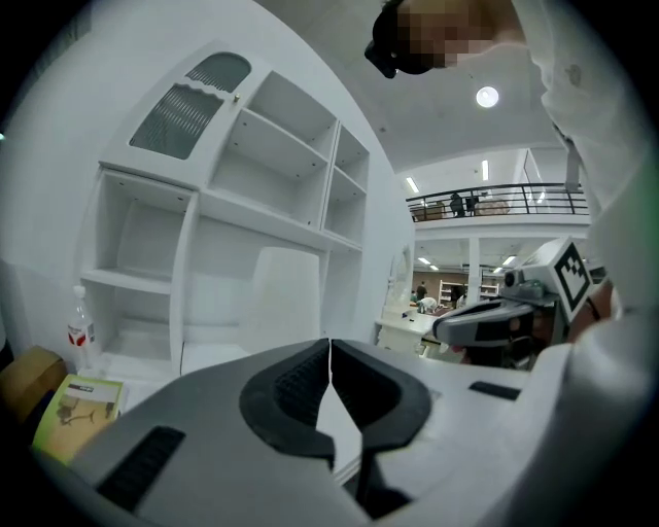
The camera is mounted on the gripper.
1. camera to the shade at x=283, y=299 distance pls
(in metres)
0.235
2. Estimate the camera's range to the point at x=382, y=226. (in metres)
1.431
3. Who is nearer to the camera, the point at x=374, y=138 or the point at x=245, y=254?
point at x=245, y=254
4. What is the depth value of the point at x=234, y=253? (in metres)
0.594
